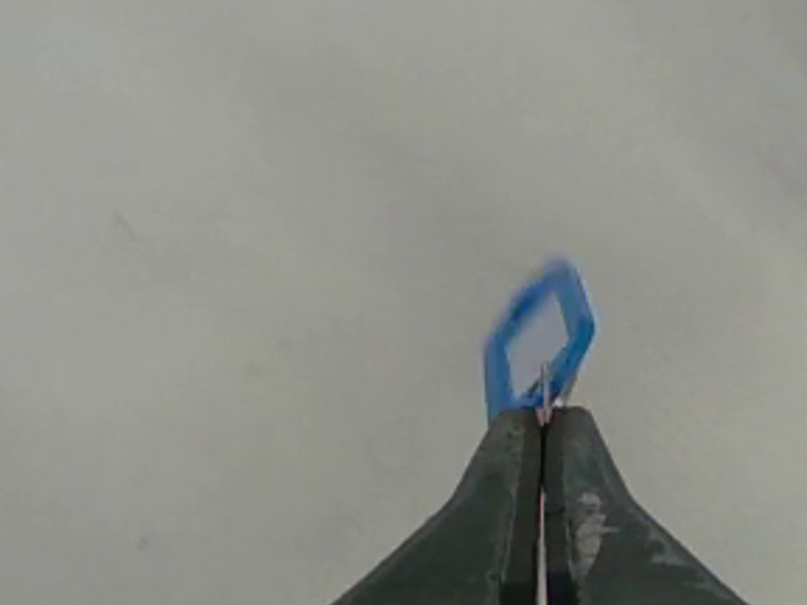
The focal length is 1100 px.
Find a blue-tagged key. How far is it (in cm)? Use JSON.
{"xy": [539, 340], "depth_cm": 25.3}
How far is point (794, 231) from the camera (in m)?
0.265
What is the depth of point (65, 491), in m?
0.233
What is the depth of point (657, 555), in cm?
9.4
